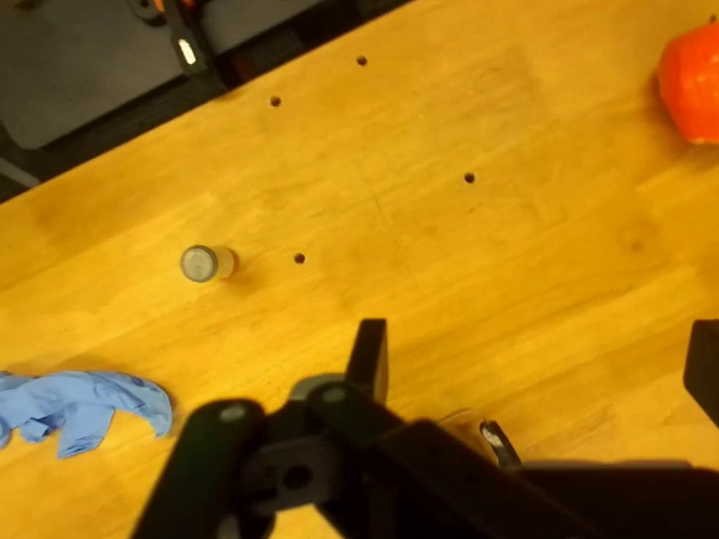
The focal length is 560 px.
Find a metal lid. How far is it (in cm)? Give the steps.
Location: (200, 261)
Opposite edges: (180, 263), (218, 263)
Size in pixels = 218 - 180 = 38 px
True size ≈ 2.8 cm
Depth = focal length × true size / size in pixels = 560 × 2.8 / 38 = 41.3 cm
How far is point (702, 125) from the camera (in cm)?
42.7
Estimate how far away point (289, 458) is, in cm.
11.1
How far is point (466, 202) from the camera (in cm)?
47.2
